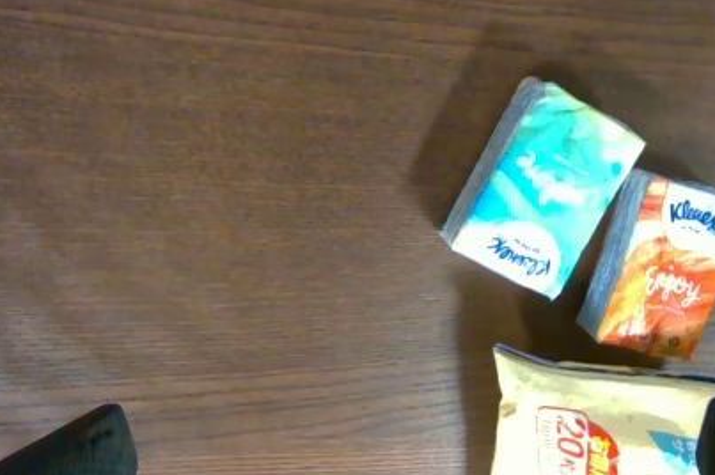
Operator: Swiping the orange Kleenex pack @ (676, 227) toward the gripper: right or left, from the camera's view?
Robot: Left.
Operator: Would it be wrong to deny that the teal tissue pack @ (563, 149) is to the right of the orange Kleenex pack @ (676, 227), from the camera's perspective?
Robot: No.
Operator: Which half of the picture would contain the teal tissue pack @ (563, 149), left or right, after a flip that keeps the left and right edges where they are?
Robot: Right.
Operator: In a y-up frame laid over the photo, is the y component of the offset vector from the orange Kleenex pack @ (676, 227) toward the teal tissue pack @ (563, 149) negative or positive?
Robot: Positive.
